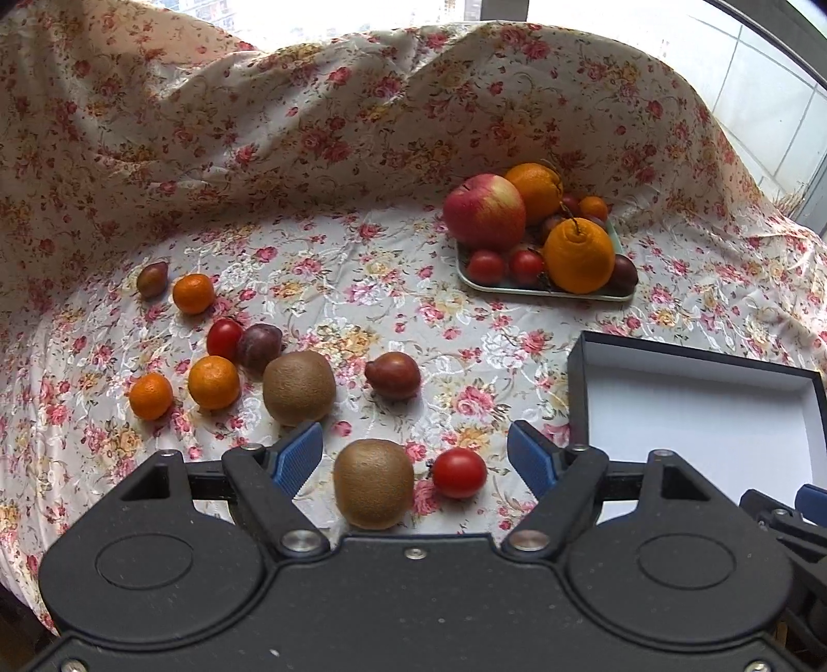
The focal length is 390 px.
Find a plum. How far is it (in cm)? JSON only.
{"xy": [393, 373], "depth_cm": 27.5}
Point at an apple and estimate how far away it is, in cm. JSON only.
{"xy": [482, 211], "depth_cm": 32.5}
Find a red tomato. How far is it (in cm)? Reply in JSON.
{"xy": [460, 473], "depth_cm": 23.7}
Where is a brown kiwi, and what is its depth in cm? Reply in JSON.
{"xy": [373, 483], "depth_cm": 21.7}
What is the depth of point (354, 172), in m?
0.411
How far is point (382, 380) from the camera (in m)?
0.275
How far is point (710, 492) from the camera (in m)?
0.065
